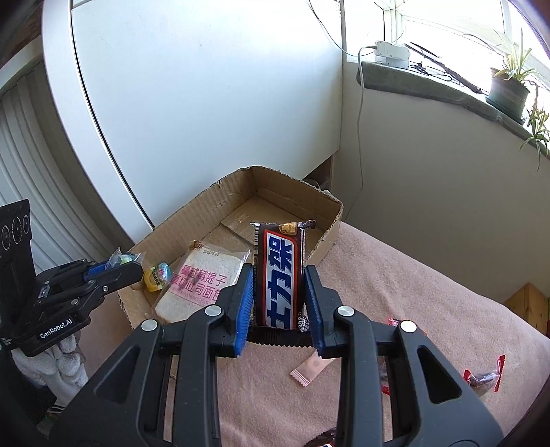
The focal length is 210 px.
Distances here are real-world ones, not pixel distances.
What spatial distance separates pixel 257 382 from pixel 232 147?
35.1cm

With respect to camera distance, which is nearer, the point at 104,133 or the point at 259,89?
the point at 104,133

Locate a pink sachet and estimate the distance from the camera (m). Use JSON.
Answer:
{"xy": [310, 370], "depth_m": 0.167}

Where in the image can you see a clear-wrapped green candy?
(125,258)

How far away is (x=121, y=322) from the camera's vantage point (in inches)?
7.99

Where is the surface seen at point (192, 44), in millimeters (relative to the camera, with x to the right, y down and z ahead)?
(-115, -236, 201)

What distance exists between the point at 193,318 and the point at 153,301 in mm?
211

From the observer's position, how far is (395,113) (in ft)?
1.539

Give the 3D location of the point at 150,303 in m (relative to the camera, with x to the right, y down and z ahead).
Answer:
(-0.162, 0.112, 0.220)

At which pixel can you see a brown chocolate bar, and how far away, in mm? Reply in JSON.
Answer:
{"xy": [279, 275], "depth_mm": 106}

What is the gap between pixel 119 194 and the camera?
8.78 inches

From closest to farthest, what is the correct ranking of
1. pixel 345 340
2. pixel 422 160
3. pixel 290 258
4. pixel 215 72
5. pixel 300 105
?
pixel 345 340
pixel 290 258
pixel 215 72
pixel 300 105
pixel 422 160

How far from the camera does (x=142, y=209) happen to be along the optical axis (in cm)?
27.0

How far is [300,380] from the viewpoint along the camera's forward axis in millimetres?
160

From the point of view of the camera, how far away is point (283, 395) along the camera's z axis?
15.1 cm

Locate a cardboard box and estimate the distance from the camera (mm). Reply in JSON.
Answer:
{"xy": [329, 234], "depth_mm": 216}

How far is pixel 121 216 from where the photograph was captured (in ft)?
0.771

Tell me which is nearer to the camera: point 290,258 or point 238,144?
point 290,258

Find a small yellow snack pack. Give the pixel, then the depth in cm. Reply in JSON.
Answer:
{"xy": [156, 275], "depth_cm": 23.1}

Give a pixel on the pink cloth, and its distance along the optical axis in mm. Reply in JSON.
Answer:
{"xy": [395, 275], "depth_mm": 228}

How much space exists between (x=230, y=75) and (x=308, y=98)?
23.4 centimetres

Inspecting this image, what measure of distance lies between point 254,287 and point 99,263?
15.5cm

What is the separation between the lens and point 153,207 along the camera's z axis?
0.922ft
